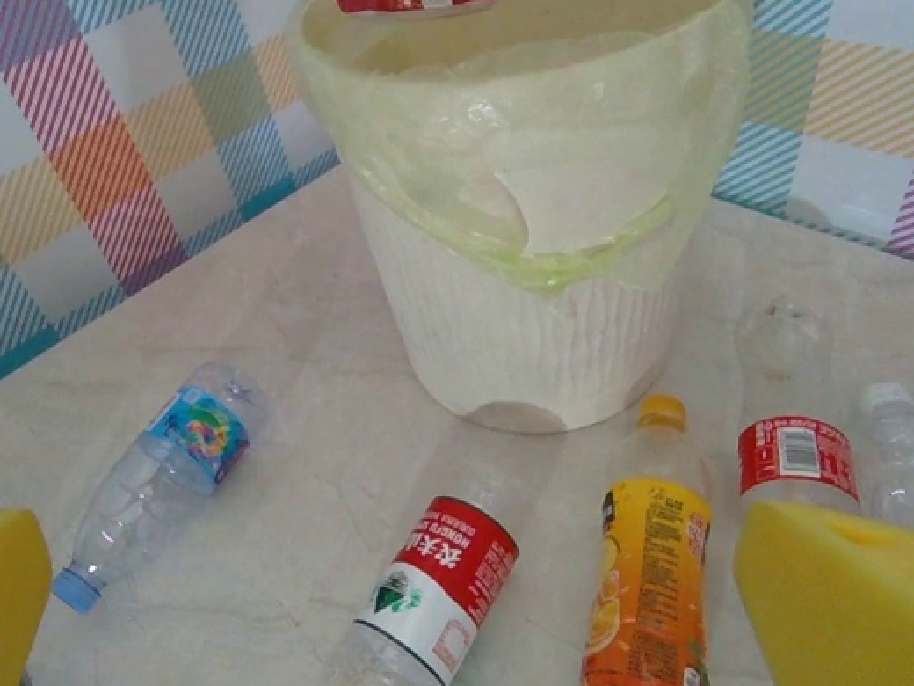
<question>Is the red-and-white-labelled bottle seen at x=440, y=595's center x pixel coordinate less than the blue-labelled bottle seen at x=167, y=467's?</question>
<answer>no</answer>
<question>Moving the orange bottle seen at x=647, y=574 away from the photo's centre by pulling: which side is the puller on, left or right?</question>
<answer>right</answer>
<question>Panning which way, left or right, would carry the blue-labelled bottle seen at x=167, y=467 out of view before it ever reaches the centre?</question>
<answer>right</answer>
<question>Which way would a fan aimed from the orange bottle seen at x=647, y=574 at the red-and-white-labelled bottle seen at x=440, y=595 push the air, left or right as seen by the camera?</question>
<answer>left</answer>
